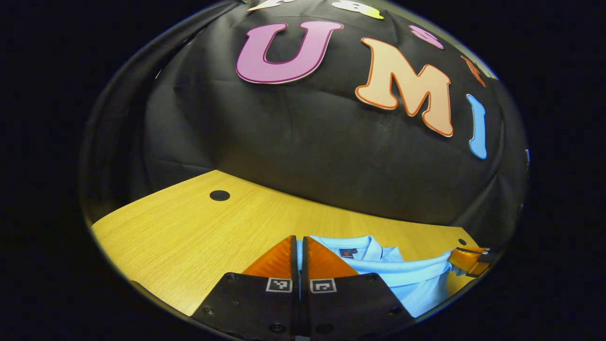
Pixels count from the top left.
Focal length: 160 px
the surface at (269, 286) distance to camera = 5.8 centimetres
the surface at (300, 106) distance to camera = 35.6 centimetres
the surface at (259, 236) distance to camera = 24.3 centimetres
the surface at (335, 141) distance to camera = 36.6 centimetres
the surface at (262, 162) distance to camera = 42.1 centimetres
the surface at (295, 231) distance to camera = 28.4 centimetres
